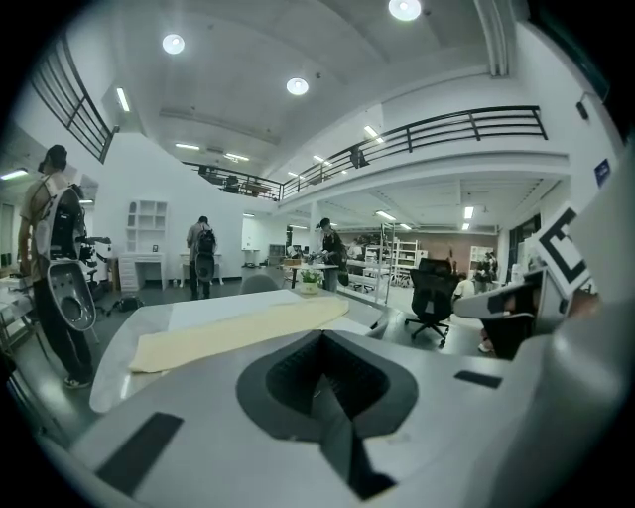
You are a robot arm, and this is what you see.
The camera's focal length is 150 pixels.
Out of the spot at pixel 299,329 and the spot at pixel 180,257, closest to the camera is the spot at pixel 299,329.
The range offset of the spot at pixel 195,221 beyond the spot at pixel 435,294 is 1.61 meters.
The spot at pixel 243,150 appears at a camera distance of 6.22 meters.
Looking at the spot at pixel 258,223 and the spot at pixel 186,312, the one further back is the spot at pixel 258,223.
